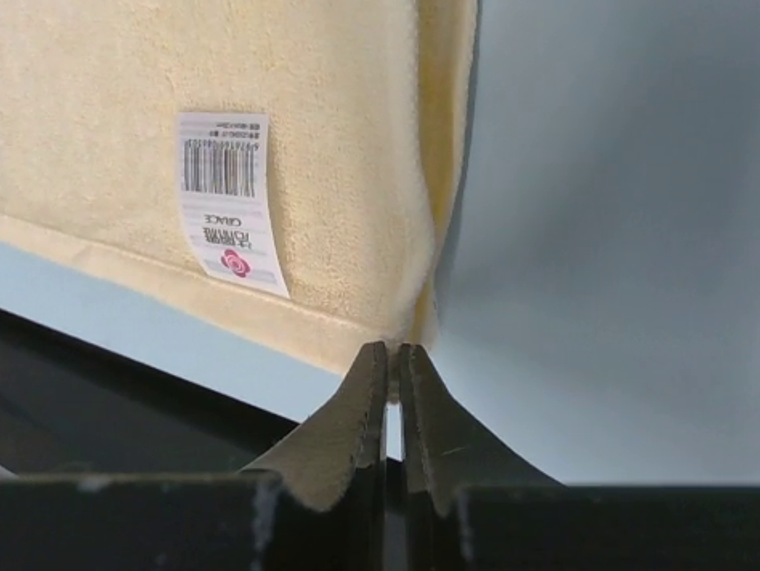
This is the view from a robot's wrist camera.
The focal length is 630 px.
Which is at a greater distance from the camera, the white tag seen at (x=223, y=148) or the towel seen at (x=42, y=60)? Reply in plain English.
When the white tag seen at (x=223, y=148) and the towel seen at (x=42, y=60) are compared by camera distance, the farther is the towel.
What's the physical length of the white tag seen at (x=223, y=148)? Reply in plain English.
Taking its longest dimension, the white tag seen at (x=223, y=148) measures about 51 millimetres.
